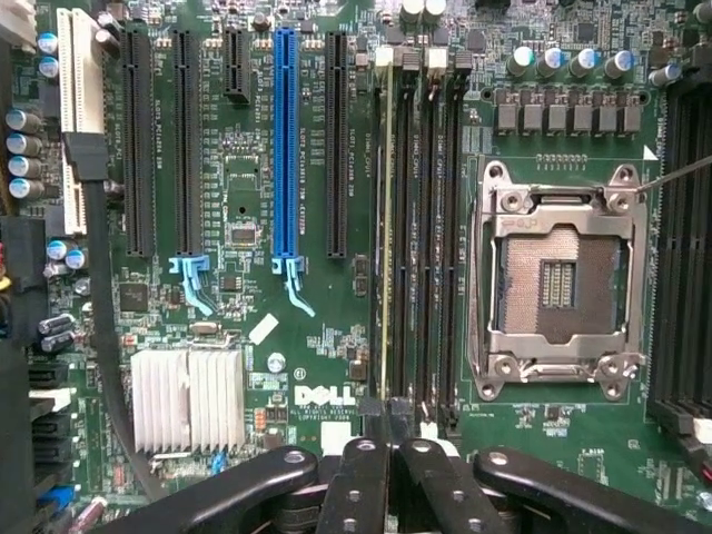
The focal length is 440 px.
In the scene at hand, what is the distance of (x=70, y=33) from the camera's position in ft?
0.546

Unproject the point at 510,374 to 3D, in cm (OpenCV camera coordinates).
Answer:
(6.6, 4.3, 18.6)

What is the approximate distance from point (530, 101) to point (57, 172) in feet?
0.662

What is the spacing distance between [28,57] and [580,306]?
255 mm

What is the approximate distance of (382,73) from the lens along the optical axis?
0.168 meters

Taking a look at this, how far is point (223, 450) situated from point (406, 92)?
170 mm

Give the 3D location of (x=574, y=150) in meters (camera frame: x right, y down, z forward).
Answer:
(0.094, -0.052, 0.185)

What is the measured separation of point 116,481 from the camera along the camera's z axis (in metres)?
0.195

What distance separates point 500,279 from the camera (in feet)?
0.611

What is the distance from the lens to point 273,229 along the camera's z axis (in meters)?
0.186

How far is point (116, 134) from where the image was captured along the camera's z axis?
183mm

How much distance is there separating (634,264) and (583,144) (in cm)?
5.6

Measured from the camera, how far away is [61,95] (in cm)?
16.7

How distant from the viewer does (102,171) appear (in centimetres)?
16.7

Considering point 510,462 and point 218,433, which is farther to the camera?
point 218,433

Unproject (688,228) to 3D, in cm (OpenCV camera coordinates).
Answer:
(14.4, -1.9, 18.7)

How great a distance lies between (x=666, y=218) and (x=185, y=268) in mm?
201

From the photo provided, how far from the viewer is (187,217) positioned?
18.1cm

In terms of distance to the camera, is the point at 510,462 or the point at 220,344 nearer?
the point at 510,462

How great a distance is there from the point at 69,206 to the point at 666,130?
0.248 meters

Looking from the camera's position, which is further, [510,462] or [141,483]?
[141,483]
